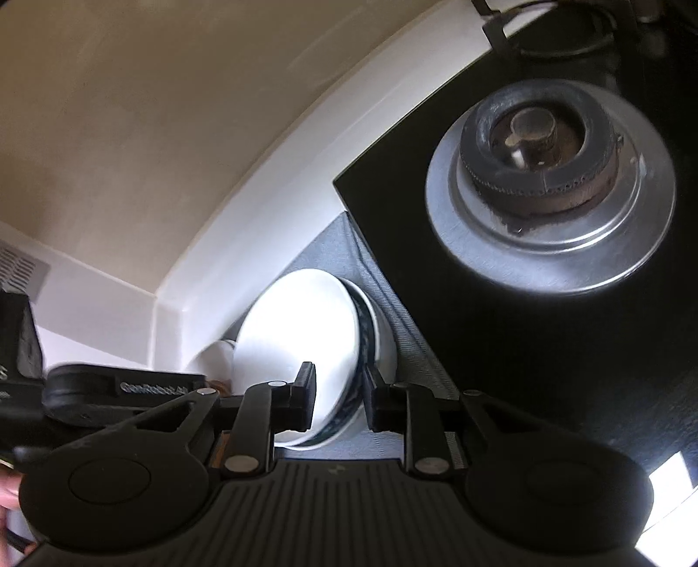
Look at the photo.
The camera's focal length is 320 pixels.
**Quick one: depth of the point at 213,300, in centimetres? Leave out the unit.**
45.7

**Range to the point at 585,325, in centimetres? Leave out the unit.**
14.0

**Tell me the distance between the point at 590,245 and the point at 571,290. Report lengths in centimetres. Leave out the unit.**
3.0

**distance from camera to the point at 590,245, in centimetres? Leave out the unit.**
14.7

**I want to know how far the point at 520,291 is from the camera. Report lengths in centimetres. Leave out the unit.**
17.5

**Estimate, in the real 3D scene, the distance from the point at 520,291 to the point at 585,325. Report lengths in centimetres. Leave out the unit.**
4.7

